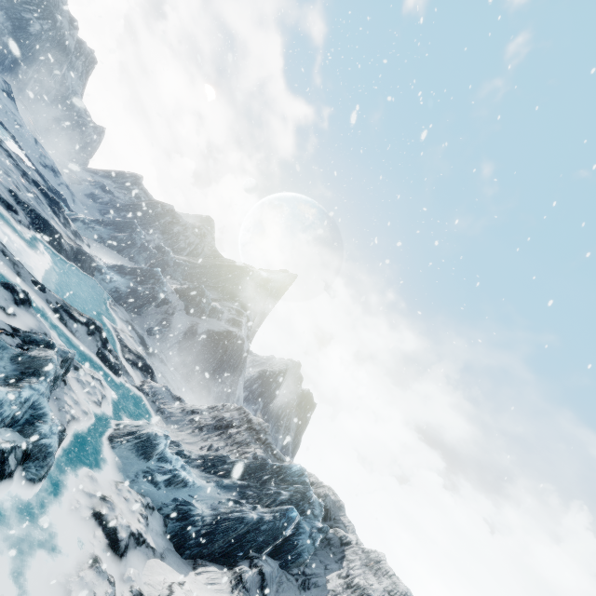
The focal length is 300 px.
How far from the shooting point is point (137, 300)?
36.3m

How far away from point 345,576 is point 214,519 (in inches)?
245

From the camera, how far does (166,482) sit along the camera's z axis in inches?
461

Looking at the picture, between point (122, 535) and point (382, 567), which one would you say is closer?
point (122, 535)

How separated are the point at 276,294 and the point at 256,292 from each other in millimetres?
8805

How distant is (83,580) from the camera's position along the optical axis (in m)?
6.41

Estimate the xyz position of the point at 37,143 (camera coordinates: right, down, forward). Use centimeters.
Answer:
(-4798, -2841, 5494)

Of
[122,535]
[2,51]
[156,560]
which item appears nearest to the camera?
[122,535]

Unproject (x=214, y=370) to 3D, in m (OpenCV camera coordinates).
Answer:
(-12.04, 10.43, 43.06)

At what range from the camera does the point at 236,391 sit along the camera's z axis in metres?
49.3

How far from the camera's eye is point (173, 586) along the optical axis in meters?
8.39

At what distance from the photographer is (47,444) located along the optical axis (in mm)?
7375

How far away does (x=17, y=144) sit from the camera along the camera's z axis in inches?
1871

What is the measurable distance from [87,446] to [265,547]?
311 inches

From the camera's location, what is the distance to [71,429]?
9828 millimetres

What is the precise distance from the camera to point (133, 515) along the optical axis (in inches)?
369

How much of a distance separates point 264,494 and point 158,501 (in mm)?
5292

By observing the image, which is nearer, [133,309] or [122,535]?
[122,535]

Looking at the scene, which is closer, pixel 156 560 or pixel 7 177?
pixel 156 560

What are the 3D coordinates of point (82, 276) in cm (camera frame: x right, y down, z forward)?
(-2037, -207, 2816)

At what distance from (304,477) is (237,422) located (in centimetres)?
688

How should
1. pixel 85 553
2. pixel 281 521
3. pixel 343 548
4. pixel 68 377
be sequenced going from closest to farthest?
pixel 85 553 → pixel 68 377 → pixel 281 521 → pixel 343 548

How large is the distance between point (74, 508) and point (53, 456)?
5.04ft
